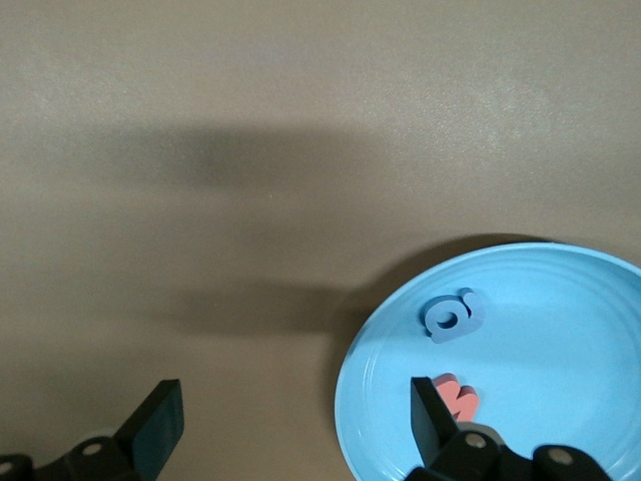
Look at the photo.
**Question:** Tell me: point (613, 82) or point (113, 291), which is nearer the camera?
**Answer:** Point (613, 82)

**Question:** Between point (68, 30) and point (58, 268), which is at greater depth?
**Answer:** Point (58, 268)

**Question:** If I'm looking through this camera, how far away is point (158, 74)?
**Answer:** 8.0 in

